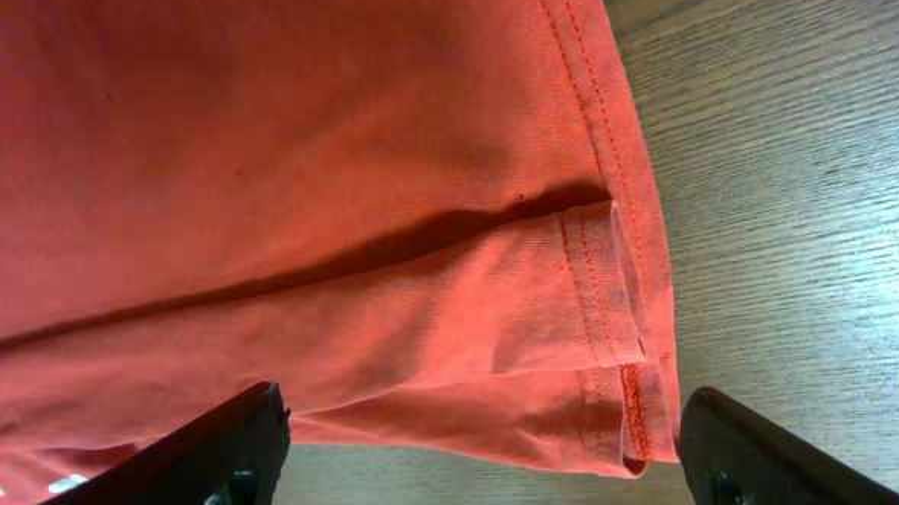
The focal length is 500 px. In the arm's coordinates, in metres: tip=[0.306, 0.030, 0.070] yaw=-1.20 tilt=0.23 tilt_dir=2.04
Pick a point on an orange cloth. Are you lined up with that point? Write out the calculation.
Orange cloth: pixel (330, 199)
Where the gripper would land: (534, 248)
Error right in the picture: about -0.075 m
Error up in the picture: about 0.005 m
Picture right, in the arm's axes = (cos(yaw), sin(yaw)) = (cos(-1.20), sin(-1.20)) = (0.362, -0.932)
Picture up, in the arm's axes = (-sin(yaw), cos(yaw)) = (0.932, 0.362)
Move = error right * picture right + error up * picture up = -0.075 * (0.362, -0.932) + 0.005 * (0.932, 0.362) = (-0.022, 0.072) m
Target = tip + move = (0.306, 0.030) + (-0.022, 0.072) = (0.284, 0.102) m
Distance to move = sqrt((-0.022)^2 + 0.072^2) = 0.075 m
Lined up (within 0.02 m)? 0.075 >= 0.02, so no
